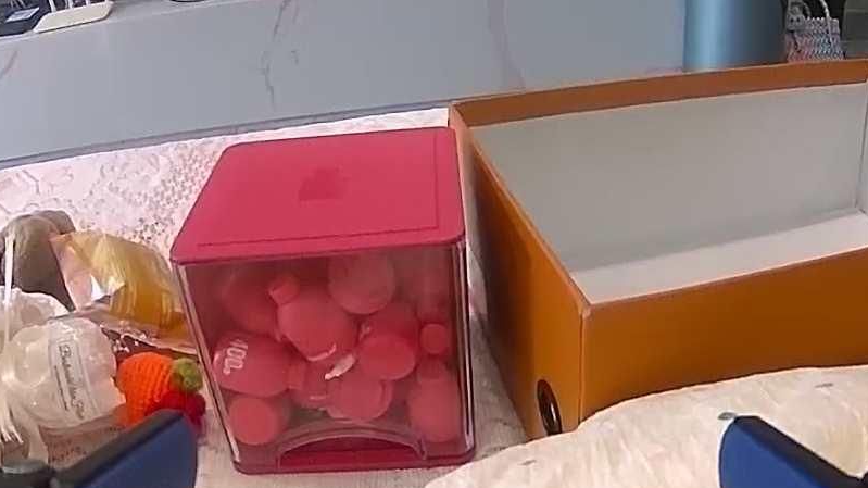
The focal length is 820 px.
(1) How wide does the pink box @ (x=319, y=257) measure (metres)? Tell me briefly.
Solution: The estimated width of the pink box @ (x=319, y=257) is 0.112 metres.
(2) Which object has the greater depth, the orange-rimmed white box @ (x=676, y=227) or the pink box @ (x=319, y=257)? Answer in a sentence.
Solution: Of the pair the orange-rimmed white box @ (x=676, y=227) and the pink box @ (x=319, y=257), the one farther out is the orange-rimmed white box.
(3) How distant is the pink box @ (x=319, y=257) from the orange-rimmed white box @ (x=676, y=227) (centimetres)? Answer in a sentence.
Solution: The pink box @ (x=319, y=257) lies at a distance from the orange-rimmed white box @ (x=676, y=227) of about 25.7 centimetres.
